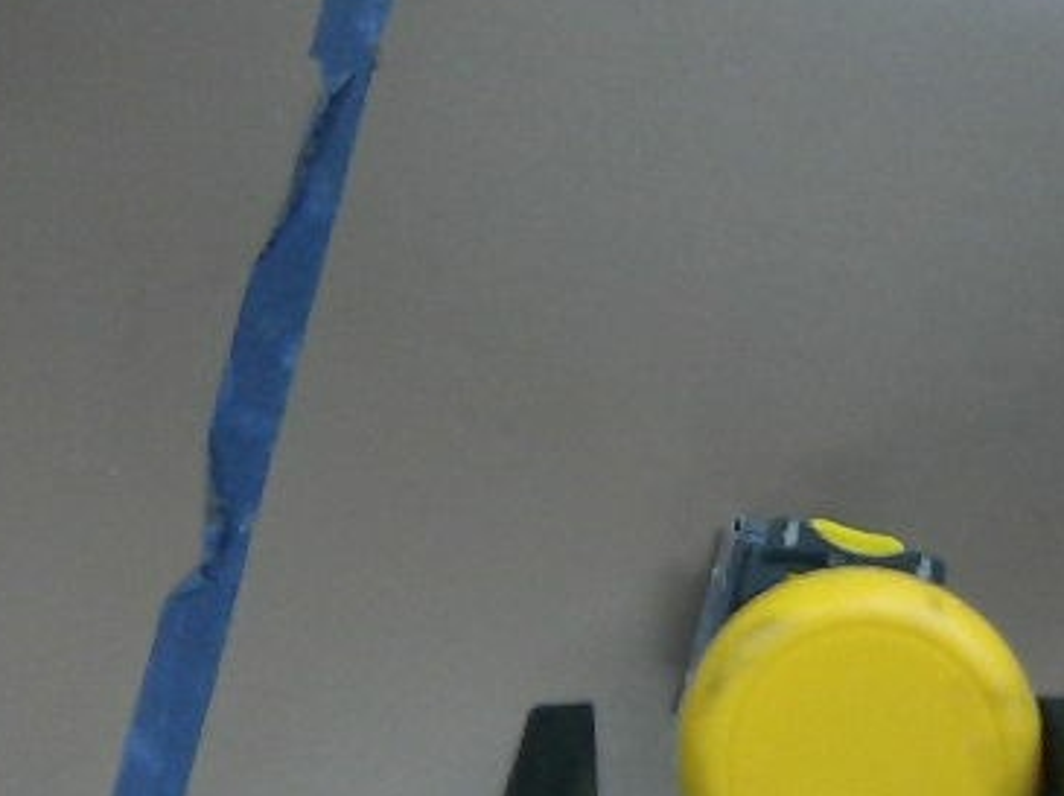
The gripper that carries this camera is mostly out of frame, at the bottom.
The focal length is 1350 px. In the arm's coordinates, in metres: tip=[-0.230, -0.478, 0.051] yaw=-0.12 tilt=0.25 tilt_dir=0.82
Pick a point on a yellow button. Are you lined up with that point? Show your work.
Yellow button: pixel (858, 718)
Where the gripper would land: (814, 786)
Offset right in the picture ~ 0.000 m
Offset up in the picture ~ 0.012 m
Picture right, in the arm's axes = (cos(yaw), sin(yaw)) = (cos(-0.12), sin(-0.12)) = (0.993, -0.120)
Picture up, in the arm's axes = (-sin(yaw), cos(yaw)) = (0.120, 0.993)
Move = offset right * picture right + offset up * picture up = 0.000 * (0.993, -0.120) + 0.012 * (0.120, 0.993) = (0.001, 0.012) m
Target = tip + move = (-0.230, -0.478) + (0.001, 0.012) = (-0.229, -0.466) m
Length of the move = sqrt(0.001**2 + 0.012**2) = 0.012 m
Lined up (within 0.02 m)? 0.012 < 0.02, so yes
